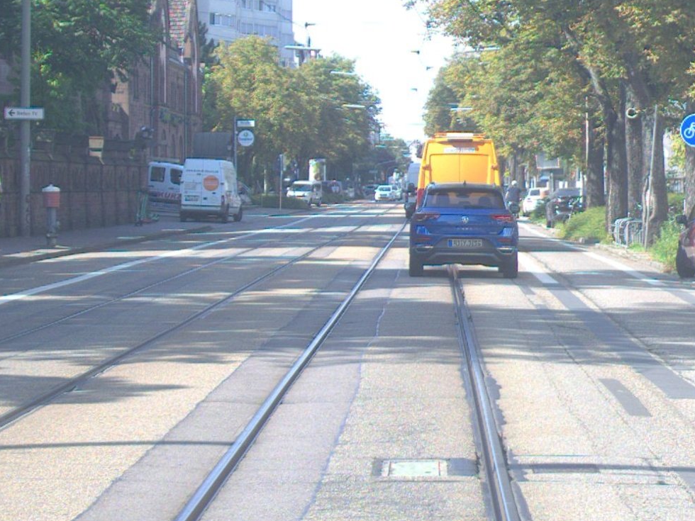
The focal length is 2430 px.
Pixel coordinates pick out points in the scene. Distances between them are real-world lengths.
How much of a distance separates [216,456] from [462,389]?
4.79 meters

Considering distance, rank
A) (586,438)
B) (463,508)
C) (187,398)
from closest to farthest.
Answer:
(463,508) → (586,438) → (187,398)

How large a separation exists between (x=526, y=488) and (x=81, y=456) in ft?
8.57

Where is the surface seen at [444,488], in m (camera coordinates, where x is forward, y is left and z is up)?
(12.37, -0.49, -1.15)

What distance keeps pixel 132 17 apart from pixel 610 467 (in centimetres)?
5574

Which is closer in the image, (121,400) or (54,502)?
(54,502)

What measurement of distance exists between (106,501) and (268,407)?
518 cm

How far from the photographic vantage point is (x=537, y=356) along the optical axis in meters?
21.8

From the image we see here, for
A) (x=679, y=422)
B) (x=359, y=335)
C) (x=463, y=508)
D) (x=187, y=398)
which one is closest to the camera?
(x=463, y=508)

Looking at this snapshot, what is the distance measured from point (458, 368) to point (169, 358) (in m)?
2.63

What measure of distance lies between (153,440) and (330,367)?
6040 millimetres

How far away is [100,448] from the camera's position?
552 inches

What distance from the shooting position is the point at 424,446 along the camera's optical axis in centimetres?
1429

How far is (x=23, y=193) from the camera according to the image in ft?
181

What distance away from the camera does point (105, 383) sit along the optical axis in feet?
61.2

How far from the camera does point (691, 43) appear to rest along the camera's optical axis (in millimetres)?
46633

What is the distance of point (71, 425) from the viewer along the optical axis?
50.6 ft

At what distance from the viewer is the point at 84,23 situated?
217 ft

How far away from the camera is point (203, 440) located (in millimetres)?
14637

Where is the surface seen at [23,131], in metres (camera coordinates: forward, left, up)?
(61.21, 8.11, 3.21)

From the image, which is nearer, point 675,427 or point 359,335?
point 675,427

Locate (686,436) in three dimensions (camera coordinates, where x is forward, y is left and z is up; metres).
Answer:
(15.22, -2.13, -1.10)
